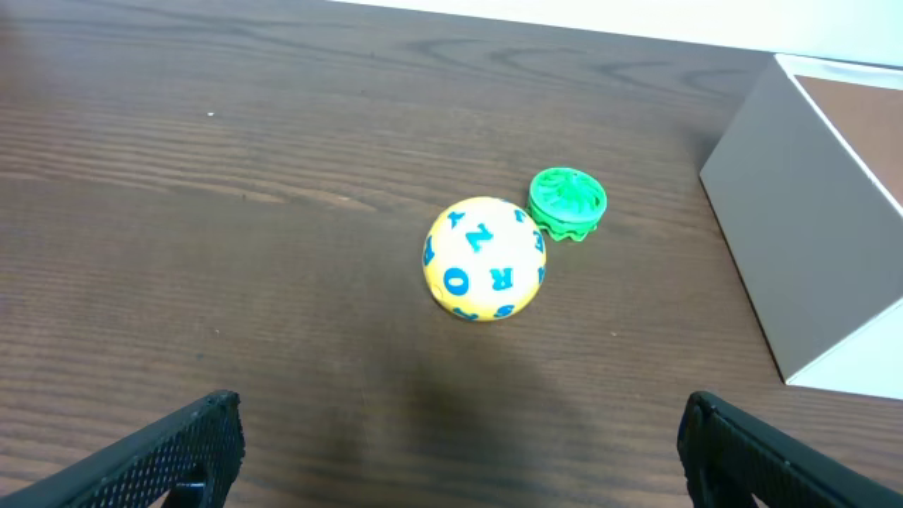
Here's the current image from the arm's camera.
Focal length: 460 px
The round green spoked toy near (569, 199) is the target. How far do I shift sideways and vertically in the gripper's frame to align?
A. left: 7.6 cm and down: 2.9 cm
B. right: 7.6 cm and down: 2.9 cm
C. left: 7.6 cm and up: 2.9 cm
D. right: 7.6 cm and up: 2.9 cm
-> B
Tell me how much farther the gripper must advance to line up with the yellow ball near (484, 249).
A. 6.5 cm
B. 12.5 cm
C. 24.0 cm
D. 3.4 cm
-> B
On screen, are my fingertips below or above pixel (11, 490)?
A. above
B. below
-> A
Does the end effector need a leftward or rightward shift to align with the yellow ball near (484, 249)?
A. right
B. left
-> A
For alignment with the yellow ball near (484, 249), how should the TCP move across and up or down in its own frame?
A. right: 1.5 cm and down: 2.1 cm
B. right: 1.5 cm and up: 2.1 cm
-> A
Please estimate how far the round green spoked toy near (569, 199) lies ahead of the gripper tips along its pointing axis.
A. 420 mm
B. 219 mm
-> B
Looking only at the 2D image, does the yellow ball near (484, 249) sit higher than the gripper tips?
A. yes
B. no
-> A
